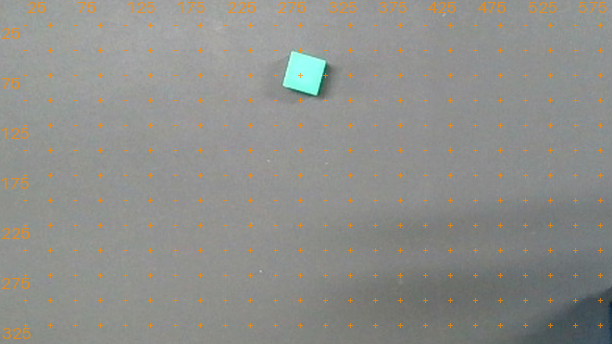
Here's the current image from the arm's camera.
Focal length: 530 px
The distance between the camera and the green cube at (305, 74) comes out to 54.1 cm.
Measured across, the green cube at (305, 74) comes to 3.9 cm.
